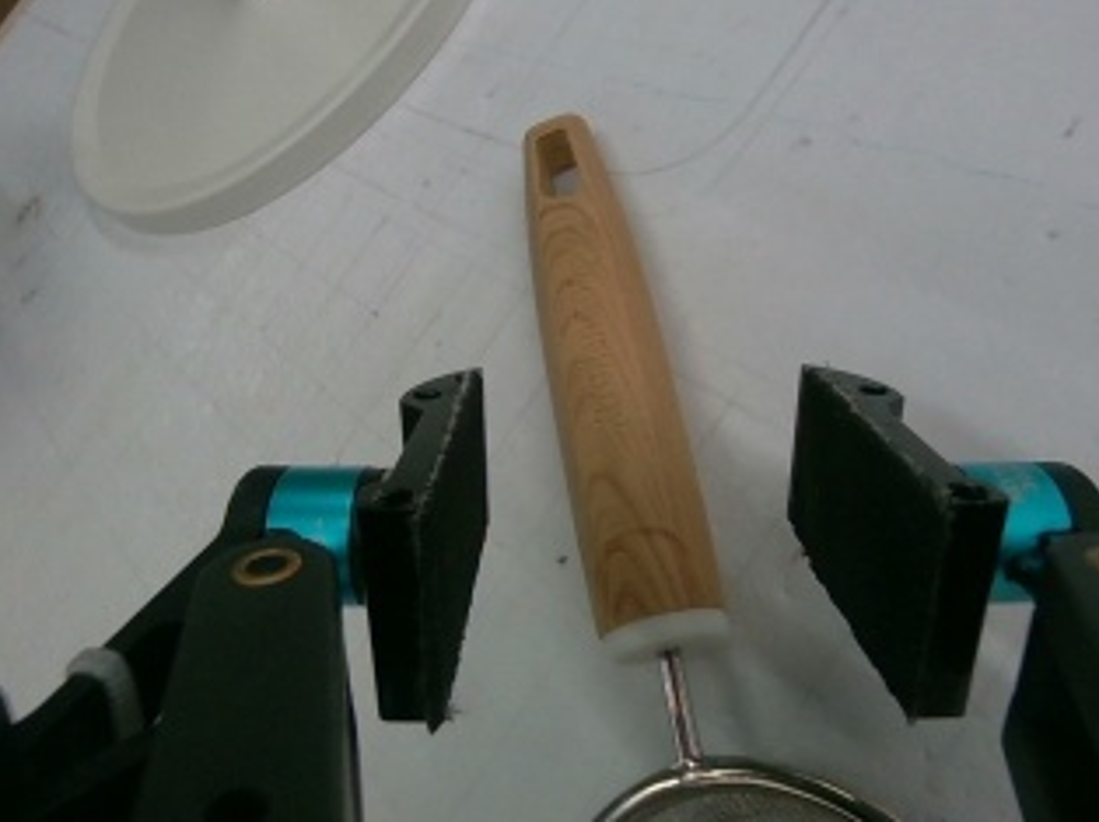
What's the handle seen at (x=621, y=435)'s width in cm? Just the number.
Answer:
2.2
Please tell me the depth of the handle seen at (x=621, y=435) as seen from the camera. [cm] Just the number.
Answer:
13.4
